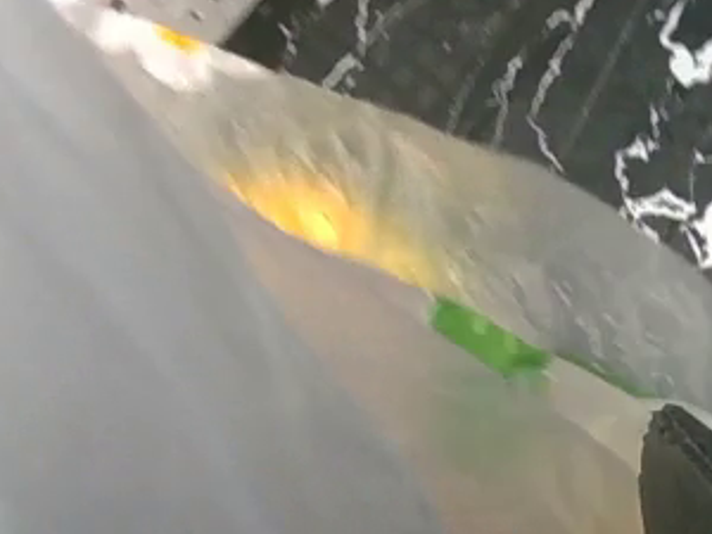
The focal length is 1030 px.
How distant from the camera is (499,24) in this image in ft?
1.11

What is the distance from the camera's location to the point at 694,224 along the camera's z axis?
0.30 m

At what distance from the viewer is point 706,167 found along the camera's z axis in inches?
11.81

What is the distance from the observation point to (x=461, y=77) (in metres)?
0.34

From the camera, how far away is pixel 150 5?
1.031 ft

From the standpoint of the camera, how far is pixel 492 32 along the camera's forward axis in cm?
34.0
